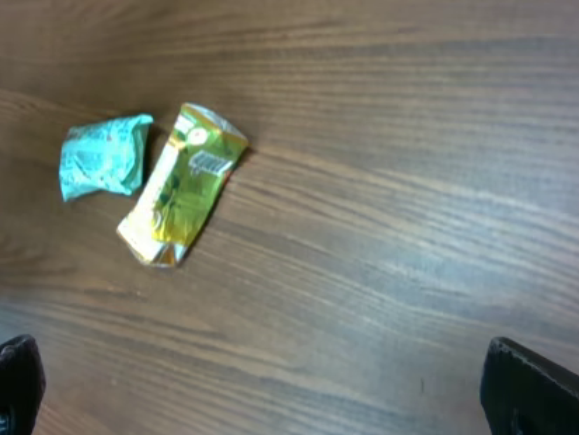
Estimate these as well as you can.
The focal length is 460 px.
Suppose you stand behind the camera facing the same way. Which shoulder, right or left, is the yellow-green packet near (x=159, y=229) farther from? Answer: right
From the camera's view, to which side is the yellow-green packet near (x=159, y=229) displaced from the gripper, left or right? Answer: left
